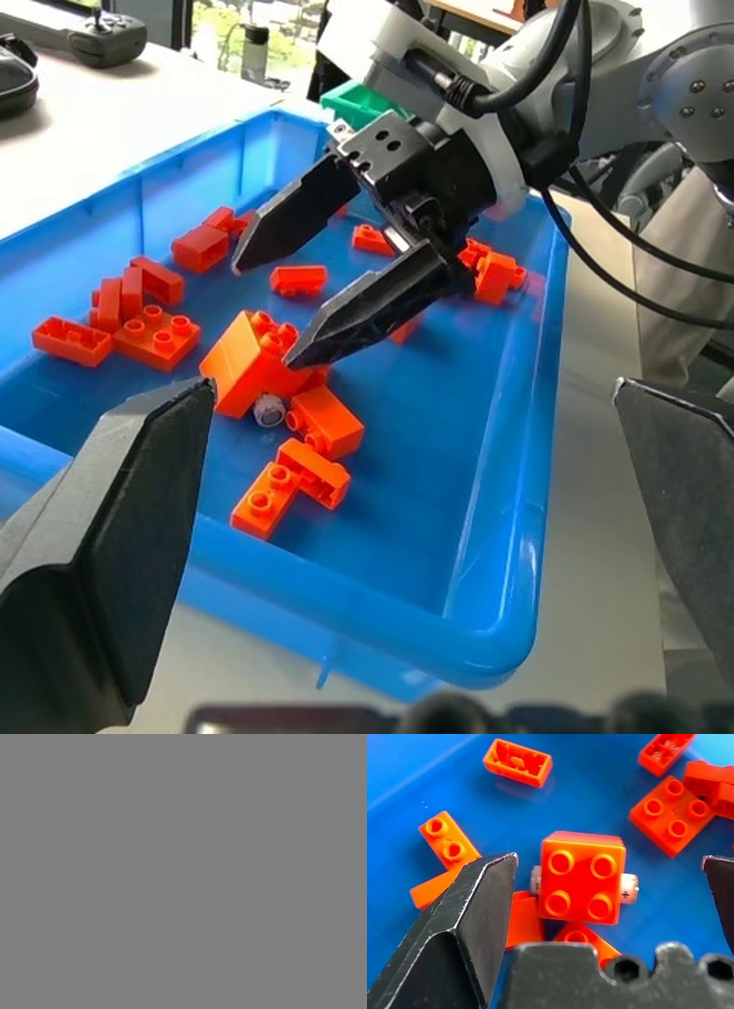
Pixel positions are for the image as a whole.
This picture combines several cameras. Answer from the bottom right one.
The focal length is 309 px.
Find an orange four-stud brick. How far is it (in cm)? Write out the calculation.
Position in the image: (582, 878)
Edges: (542, 874), (620, 881)
Span in pixels = √((620 − 542)² + (881 − 874)²) = 78 px
Real span ≈ 3.1 cm
Depth = focal length × real span / span in pixels = 309 × 3.1 / 78 = 12.3 cm
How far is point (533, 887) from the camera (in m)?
0.137
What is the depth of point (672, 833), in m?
0.145
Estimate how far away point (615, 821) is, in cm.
16.0
